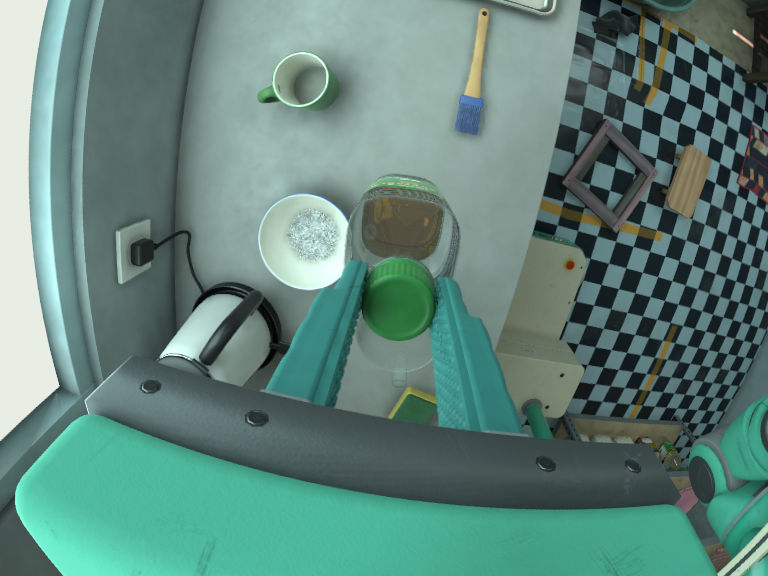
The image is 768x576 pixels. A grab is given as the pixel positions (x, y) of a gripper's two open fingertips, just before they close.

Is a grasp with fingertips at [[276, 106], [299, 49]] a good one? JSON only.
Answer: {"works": true}

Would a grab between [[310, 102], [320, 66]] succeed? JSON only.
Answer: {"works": false, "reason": "too_narrow"}

